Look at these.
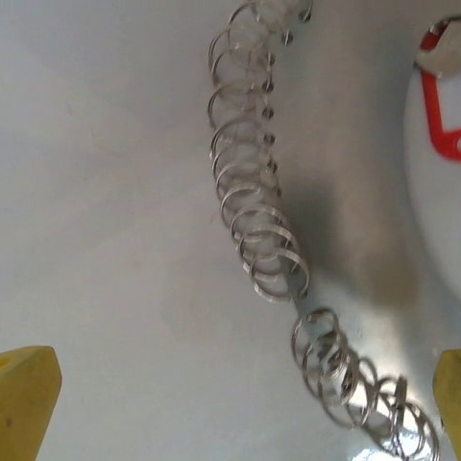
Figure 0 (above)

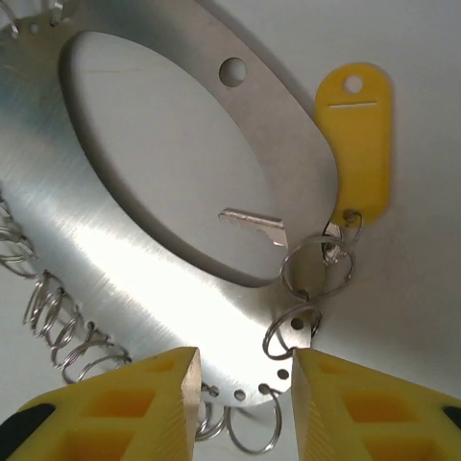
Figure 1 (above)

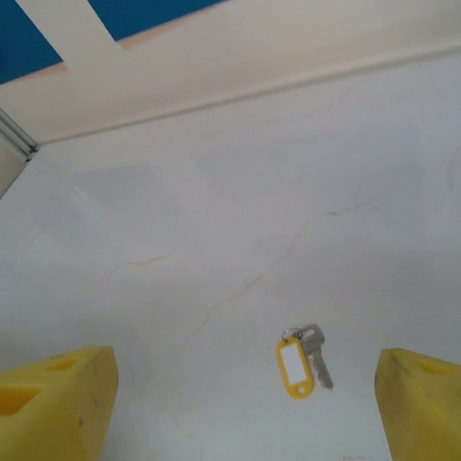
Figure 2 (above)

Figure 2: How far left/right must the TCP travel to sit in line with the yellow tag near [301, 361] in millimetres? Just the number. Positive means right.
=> +44
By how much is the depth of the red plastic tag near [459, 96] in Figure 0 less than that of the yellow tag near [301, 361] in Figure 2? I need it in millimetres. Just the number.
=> 161
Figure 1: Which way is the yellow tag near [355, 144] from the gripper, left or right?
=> right
